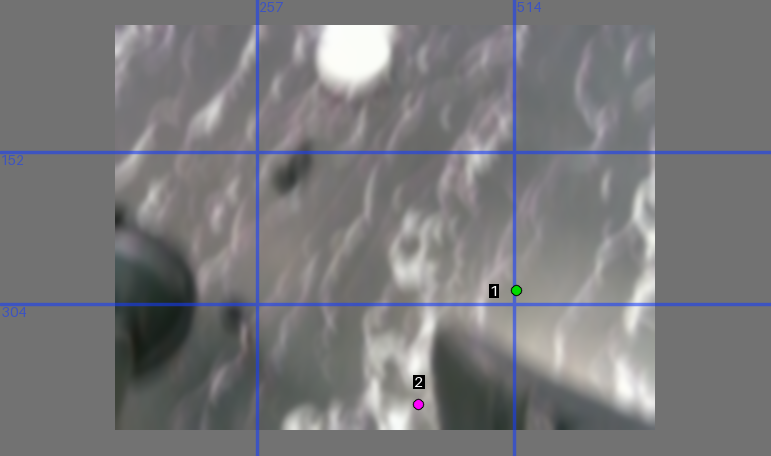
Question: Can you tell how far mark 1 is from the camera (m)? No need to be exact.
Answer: From where the picture was taken, mark 1 is about 0.32 meters away.

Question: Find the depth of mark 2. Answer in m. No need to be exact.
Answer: The camera is separated from mark 2 by 0.30 meters.

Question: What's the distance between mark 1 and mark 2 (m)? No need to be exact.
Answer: The Euclidean distance from mark 1 to mark 2 measures 0.08 meters.

